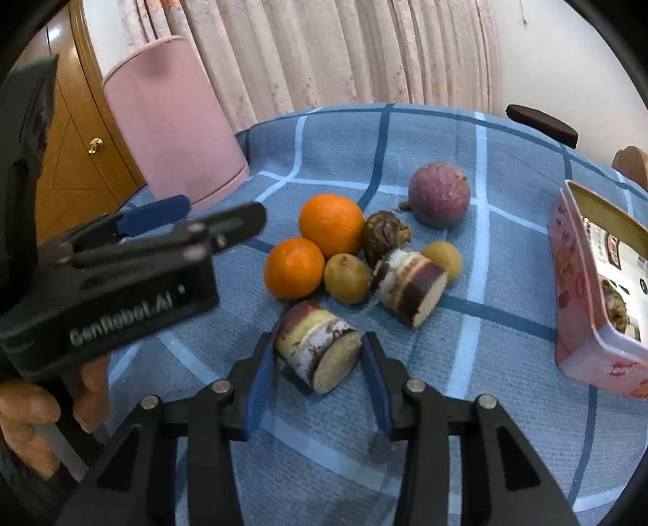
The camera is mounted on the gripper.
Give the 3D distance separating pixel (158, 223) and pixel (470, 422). Approximately 202 millimetres
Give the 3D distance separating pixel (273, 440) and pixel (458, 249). Approximately 165 millimetres
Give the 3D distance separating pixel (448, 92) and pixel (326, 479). Approximately 1838 millimetres
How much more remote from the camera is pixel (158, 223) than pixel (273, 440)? Approximately 46 millimetres
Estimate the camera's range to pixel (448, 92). Approximately 1096 millimetres
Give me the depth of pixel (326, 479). Approximately 84 millimetres
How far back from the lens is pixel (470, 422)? Approximately 60 millimetres
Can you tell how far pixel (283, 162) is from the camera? Approximately 294 millimetres
